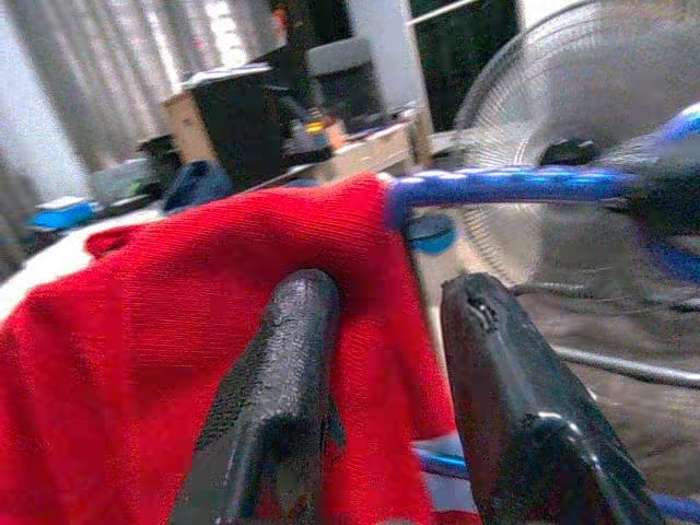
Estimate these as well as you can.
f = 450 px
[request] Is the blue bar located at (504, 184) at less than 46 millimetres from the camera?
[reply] no
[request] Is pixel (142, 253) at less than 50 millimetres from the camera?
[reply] no
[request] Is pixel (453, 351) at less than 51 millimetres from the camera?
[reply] no
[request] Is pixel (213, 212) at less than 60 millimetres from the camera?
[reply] no
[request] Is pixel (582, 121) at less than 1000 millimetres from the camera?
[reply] yes
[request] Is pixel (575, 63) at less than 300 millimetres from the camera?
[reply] no
